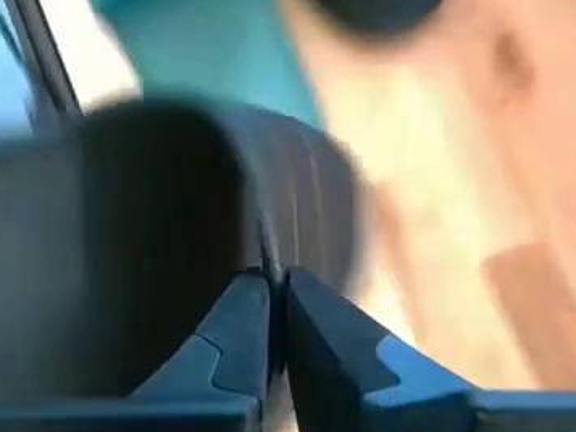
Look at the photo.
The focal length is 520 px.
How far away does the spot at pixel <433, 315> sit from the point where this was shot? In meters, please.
0.329
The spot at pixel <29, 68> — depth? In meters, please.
0.340
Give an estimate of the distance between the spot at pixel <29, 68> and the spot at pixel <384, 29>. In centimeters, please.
23.8
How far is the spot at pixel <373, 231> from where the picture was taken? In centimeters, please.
33.1
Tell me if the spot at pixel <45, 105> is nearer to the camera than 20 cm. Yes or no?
no
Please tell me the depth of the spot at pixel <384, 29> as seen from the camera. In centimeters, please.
33.7
